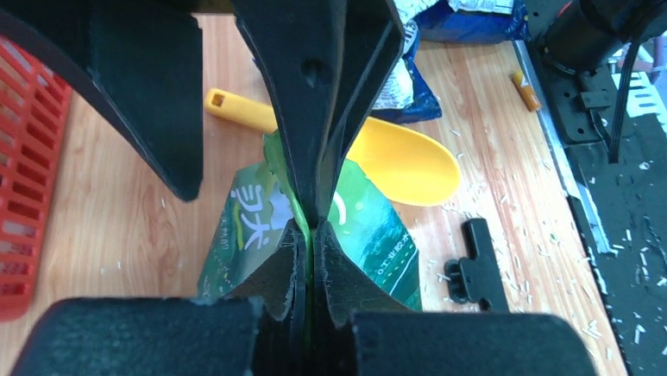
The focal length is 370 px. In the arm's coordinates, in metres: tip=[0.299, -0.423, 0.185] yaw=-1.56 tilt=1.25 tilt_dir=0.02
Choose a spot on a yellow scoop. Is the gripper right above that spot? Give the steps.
Yellow scoop: at (410, 167)
Spot straight below the gripper: (310, 229)
Offset right in the image ≈ 0.076 m
Offset up in the image ≈ 0.083 m
Image right, in the arm's axes = (cos(yaw), sin(yaw)) = (cos(-1.56), sin(-1.56)) = (0.011, -1.000)
Image up, in the arm's axes = (-sin(yaw), cos(yaw)) = (1.000, 0.011)
Move = offset right × image right + offset up × image up = 0.076 × (0.011, -1.000) + 0.083 × (1.000, 0.011) = (0.084, -0.075) m
Goal = tip + move = (0.299, -0.423) + (0.084, -0.075) = (0.383, -0.498) m
Length of the move = √(0.084² + (-0.075)²) = 0.113 m
Lined up (within 0.02 m)? 0.113 ≥ 0.02, so no
